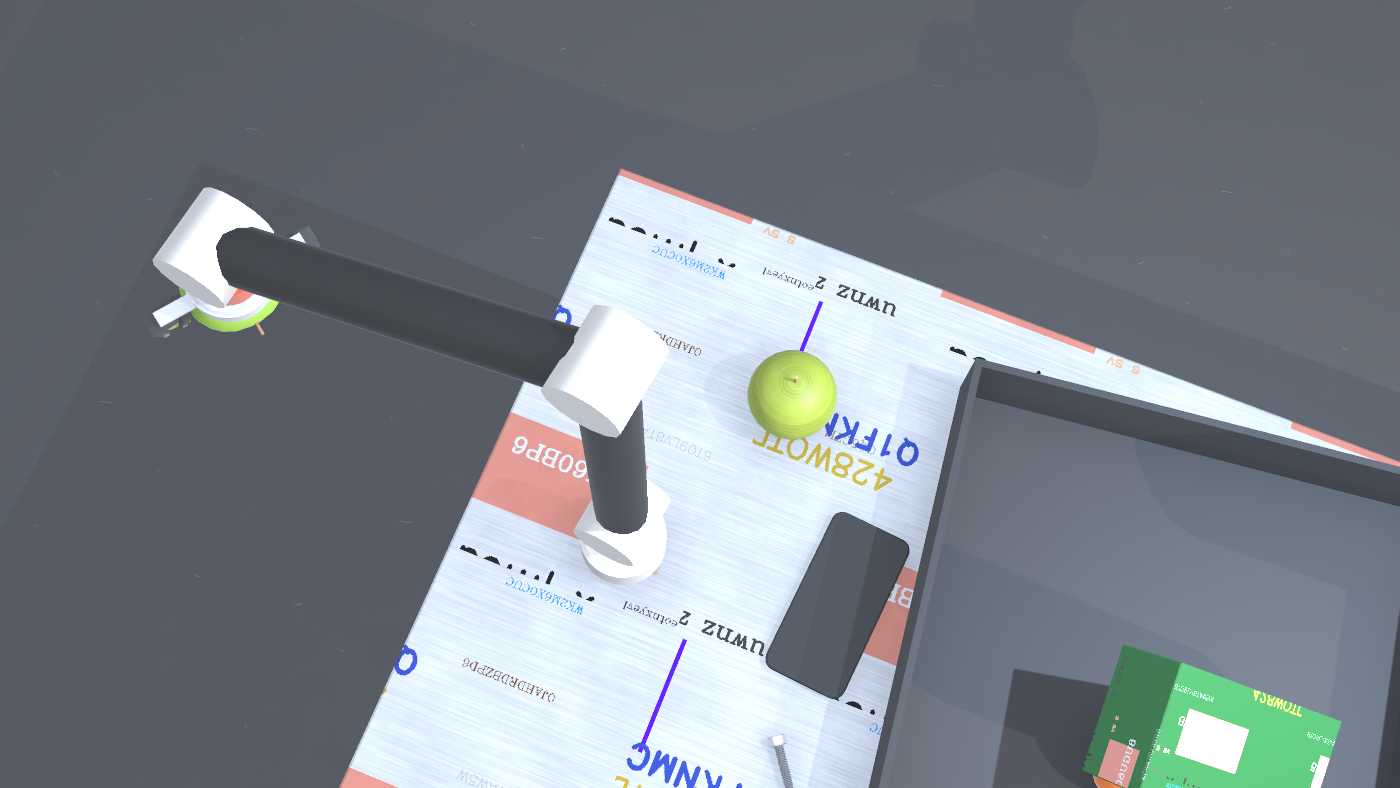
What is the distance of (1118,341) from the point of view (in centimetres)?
218.8

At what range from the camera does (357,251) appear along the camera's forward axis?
219.5cm

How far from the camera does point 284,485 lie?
6.885 feet

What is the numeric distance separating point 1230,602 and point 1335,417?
850 millimetres

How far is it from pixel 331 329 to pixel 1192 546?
115.1 centimetres

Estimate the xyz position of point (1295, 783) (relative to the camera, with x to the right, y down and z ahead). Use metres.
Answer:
(0.433, 0.283, 1.270)

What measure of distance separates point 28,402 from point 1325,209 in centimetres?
164.6

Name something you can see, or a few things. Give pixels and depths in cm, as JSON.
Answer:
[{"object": "phone", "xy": [837, 605], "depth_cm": 139.2}]

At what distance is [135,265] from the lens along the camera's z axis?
7.152 ft

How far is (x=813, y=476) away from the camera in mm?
1433

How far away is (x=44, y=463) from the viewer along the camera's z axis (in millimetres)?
2098

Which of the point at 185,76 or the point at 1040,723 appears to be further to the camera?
the point at 185,76

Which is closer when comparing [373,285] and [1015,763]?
[373,285]

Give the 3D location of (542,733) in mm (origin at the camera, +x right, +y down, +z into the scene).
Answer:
(-123, 265, 1362)

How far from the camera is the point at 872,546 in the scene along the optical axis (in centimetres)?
140.8

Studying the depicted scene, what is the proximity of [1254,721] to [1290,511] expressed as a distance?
246 mm

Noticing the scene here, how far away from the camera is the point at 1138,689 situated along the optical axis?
124.6 centimetres

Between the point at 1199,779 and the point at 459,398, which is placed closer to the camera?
the point at 1199,779
